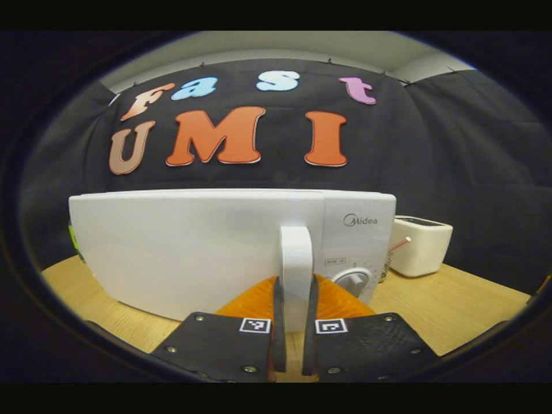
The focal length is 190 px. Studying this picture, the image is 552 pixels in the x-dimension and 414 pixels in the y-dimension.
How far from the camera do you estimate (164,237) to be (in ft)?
0.45

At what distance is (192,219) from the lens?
0.443 feet

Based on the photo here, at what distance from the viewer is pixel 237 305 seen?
0.09 m

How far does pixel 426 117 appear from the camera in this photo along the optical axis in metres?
0.72

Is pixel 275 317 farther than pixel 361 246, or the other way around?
pixel 361 246

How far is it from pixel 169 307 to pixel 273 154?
0.70 metres

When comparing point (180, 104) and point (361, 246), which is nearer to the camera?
point (361, 246)

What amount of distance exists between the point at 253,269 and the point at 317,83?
1.01 m

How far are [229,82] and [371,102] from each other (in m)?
0.77

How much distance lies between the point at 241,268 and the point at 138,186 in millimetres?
846

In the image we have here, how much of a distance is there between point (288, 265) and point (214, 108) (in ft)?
2.76

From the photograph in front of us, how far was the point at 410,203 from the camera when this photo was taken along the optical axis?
795mm

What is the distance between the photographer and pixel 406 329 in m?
0.05

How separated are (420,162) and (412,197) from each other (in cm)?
24.7

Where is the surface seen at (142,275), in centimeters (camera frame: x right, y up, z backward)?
(-14.5, -8.0, -14.4)

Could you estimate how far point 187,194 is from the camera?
0.13 metres

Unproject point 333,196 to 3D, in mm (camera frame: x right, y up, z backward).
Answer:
(44, 10, -137)

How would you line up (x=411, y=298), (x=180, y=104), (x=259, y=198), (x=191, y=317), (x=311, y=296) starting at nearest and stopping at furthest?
(x=191, y=317) < (x=311, y=296) < (x=259, y=198) < (x=411, y=298) < (x=180, y=104)

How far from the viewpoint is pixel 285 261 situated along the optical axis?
118mm

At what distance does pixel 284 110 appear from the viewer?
0.72m

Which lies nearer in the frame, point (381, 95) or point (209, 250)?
point (209, 250)

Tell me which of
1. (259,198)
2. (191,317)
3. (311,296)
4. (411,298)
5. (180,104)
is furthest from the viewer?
(180,104)

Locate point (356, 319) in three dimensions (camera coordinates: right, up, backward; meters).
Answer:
(0.037, -0.061, -0.066)
